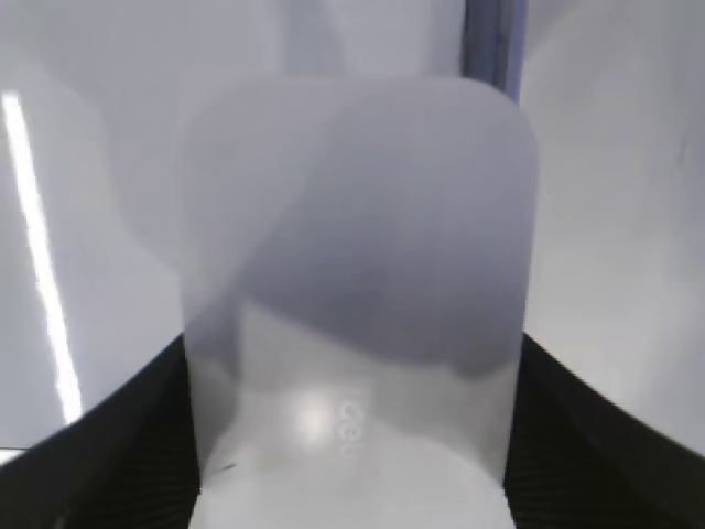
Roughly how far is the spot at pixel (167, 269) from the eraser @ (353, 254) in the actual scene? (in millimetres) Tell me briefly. The estimated distance from the eraser @ (353, 254) to the spot at pixel (167, 269) is 151 mm.
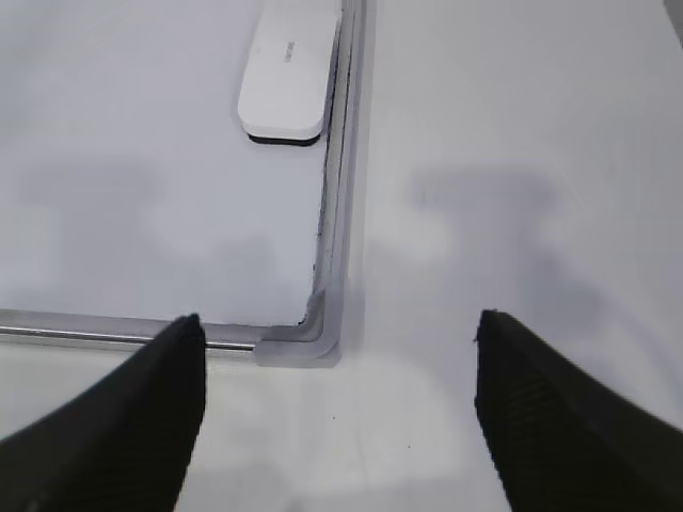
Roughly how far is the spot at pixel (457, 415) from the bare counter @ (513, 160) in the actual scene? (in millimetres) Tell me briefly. The estimated distance from the bare counter @ (513, 160) to the spot at pixel (457, 415) is 200 mm.
